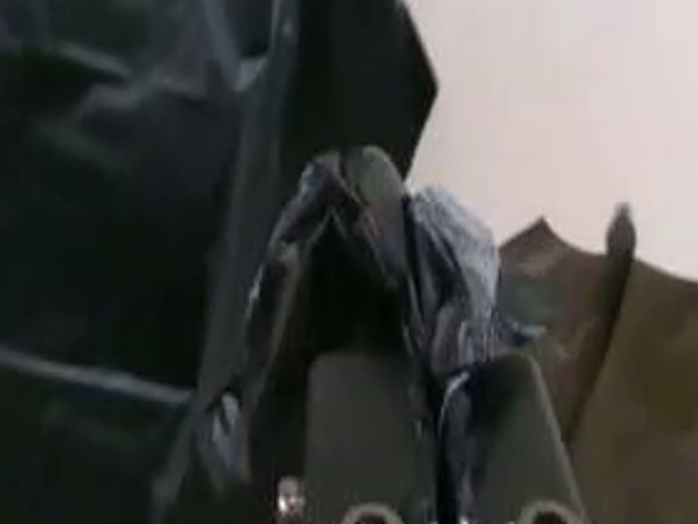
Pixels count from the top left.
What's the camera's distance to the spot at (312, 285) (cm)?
13.1cm
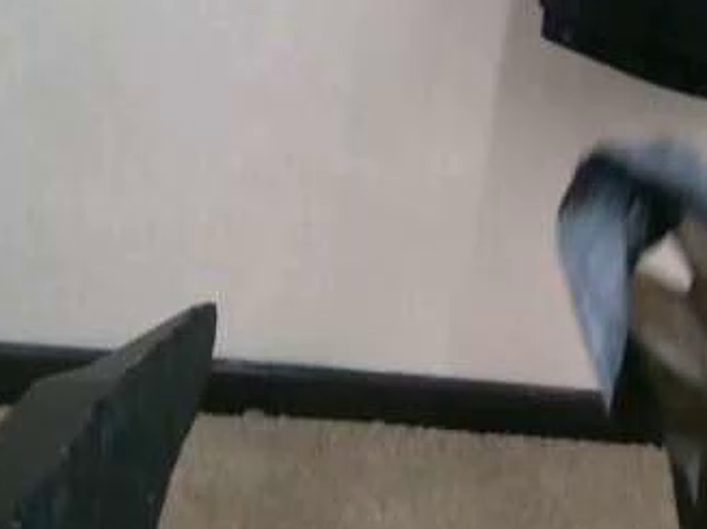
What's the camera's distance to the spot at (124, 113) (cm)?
54.7cm
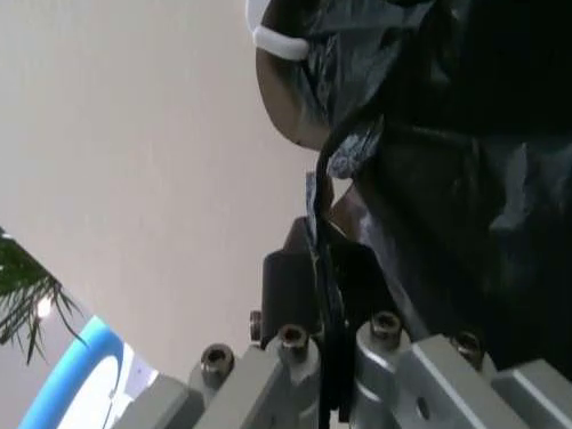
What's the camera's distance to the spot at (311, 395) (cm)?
9.1cm
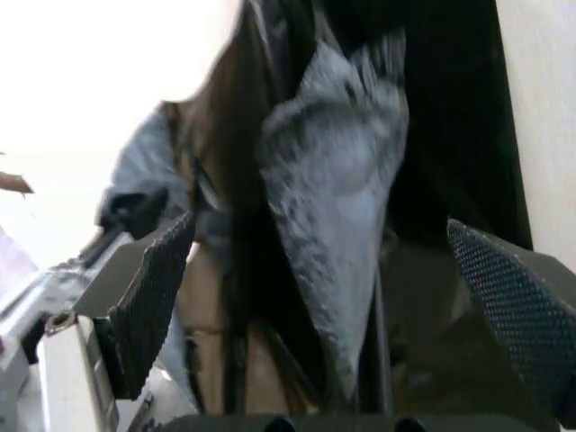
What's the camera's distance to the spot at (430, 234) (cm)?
29.0cm
